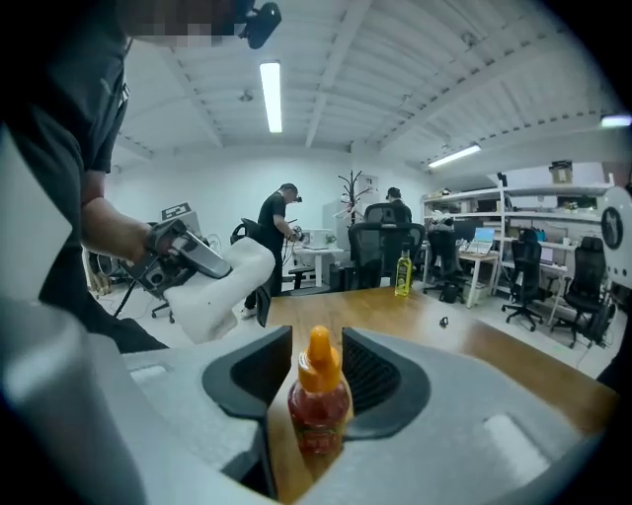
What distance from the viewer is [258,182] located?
8.626ft

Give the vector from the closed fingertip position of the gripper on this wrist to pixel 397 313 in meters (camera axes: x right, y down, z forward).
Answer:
(0.256, 0.133, 0.307)

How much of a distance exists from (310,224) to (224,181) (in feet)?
6.285

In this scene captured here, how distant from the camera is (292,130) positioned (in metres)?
2.375

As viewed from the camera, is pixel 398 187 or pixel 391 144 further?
pixel 398 187

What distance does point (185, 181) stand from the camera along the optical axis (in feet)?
7.574

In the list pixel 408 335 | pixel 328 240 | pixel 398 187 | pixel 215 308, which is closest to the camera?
pixel 215 308

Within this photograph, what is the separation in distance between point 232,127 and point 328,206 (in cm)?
238.9

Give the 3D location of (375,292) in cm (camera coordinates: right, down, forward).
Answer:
(24.0, 16.1, 58.0)

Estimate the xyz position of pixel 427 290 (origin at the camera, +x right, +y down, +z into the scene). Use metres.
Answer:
(1.916, 0.650, 2.227)

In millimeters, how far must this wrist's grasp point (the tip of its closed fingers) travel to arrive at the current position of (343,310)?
382

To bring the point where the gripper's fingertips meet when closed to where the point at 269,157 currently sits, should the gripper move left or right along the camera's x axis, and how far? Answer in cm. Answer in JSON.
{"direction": "left", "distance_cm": 95.3}

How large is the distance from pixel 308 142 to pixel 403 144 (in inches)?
80.88

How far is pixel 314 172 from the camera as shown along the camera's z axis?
2806mm

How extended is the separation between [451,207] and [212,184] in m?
5.382

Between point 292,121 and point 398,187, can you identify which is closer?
point 292,121

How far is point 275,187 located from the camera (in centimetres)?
269.7

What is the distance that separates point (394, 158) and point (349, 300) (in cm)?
390.4

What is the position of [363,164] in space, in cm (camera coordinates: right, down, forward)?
(99.5, -190.0, 283.3)

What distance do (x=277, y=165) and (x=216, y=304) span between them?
10.392 feet

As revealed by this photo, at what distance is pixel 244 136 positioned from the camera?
7.848ft

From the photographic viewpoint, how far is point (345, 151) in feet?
9.484

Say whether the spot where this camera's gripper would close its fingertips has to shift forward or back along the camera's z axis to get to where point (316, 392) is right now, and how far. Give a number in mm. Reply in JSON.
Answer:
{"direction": "back", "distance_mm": 20}

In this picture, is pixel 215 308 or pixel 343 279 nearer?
pixel 215 308

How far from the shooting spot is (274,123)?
5.386ft

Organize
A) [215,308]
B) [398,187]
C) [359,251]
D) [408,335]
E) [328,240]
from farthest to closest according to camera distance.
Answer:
[398,187]
[328,240]
[359,251]
[408,335]
[215,308]

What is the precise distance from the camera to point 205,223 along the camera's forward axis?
2498mm
